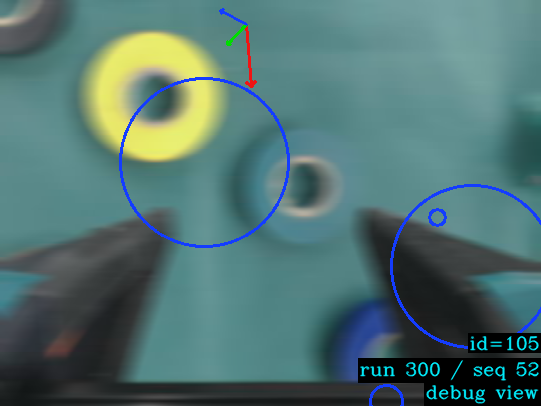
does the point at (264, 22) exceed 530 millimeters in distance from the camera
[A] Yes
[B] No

B

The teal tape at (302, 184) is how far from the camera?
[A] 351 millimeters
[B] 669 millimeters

A

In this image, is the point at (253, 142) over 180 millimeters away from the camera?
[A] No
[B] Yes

B

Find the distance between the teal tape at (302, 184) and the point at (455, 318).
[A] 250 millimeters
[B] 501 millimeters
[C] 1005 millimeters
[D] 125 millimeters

A

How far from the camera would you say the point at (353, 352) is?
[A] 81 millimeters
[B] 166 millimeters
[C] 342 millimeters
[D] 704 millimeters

C

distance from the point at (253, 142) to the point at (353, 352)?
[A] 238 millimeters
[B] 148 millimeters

B

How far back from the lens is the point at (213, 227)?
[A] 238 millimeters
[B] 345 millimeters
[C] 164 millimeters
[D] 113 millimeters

B

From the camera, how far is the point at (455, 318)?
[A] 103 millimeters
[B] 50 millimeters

A

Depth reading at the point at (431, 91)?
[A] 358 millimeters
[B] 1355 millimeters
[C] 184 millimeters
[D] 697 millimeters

A

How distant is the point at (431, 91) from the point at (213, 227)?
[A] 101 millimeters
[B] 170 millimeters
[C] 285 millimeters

B

